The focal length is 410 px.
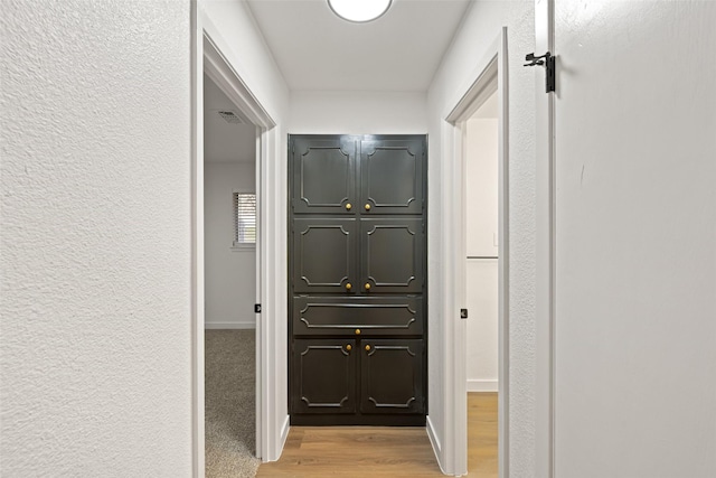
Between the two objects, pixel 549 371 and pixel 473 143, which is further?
pixel 473 143

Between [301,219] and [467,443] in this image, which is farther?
[301,219]

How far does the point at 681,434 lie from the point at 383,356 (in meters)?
2.60

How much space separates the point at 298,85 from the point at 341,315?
1.79 metres

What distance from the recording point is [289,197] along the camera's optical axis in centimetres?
313

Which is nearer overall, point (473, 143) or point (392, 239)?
point (392, 239)

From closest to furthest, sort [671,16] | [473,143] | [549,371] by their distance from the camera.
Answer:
[671,16]
[549,371]
[473,143]

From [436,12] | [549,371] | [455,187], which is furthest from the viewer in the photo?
[455,187]

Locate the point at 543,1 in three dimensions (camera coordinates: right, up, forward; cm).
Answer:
(51, 65, 112)

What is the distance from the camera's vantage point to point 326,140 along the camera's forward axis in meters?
3.16

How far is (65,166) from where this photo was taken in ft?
2.32

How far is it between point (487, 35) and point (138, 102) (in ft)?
4.66

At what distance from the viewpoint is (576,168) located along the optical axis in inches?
37.7

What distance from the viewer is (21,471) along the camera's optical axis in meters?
0.63

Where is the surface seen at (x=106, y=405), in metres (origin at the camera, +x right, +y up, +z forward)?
(-0.51, -0.34, 0.83)

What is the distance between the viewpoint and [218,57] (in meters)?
1.55

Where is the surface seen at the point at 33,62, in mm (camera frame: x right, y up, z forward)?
(-509, 277, 636)

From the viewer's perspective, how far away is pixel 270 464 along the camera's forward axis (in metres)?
2.62

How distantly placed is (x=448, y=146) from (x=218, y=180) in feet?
15.7

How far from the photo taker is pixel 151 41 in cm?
100

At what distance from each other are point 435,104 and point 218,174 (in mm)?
4515

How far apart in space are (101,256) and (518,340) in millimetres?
1238

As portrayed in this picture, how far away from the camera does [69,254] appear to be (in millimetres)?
721
